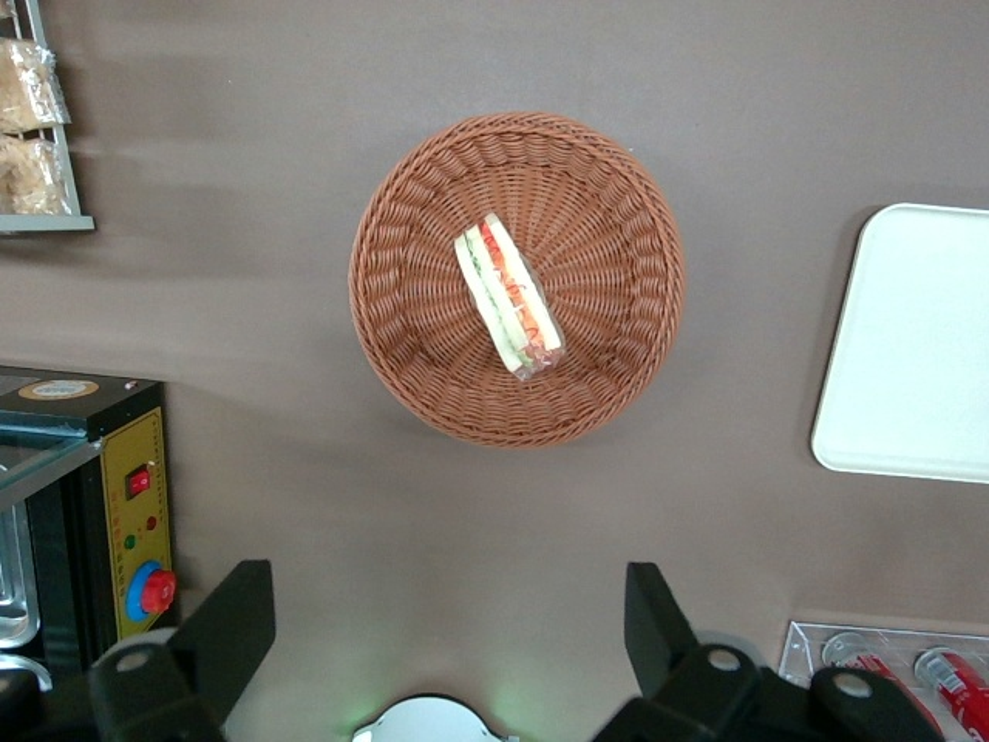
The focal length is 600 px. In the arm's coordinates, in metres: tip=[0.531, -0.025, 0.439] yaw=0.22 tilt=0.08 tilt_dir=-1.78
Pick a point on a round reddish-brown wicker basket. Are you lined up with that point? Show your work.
Round reddish-brown wicker basket: pixel (584, 212)
Spot straight below the gripper: (494, 350)
Offset right in the picture ≈ 0.080 m
Offset up in the picture ≈ 0.107 m
Picture right, in the arm's axes = (cos(yaw), sin(yaw)) = (cos(0.22), sin(0.22)) = (0.976, 0.218)
Picture up, in the arm's axes = (-sin(yaw), cos(yaw)) = (-0.218, 0.976)
Move = offset right × picture right + offset up × picture up = 0.080 × (0.976, 0.218) + 0.107 × (-0.218, 0.976) = (0.055, 0.122) m
Goal = tip + move = (0.531, -0.025) + (0.055, 0.122) = (0.586, 0.097) m
Distance to move = √(0.055² + 0.122²) = 0.134 m
Lined up (within 0.02 m)? 0.134 ≥ 0.02, so no
